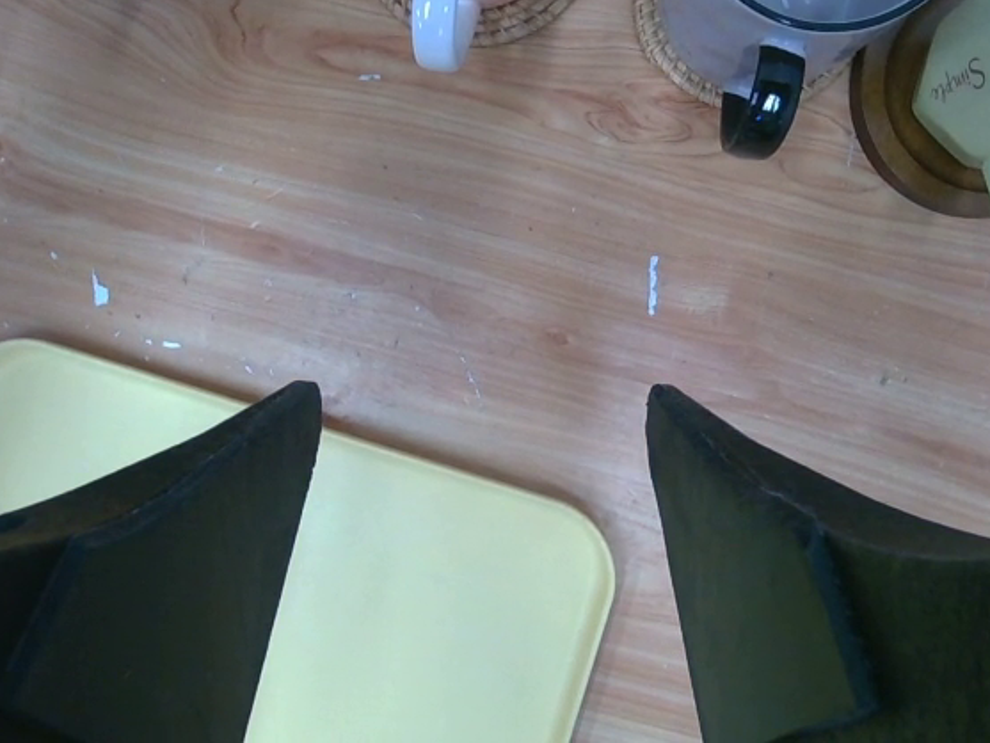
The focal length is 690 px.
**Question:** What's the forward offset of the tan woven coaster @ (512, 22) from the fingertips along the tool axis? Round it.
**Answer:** 21 centimeters in the pointing direction.

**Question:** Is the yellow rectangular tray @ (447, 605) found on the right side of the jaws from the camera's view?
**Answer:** No.

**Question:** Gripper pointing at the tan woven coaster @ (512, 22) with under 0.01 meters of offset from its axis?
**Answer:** No.

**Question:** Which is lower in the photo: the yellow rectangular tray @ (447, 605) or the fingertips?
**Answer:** The yellow rectangular tray @ (447, 605) is lower in the photo.

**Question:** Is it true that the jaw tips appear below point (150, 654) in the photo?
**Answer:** No.

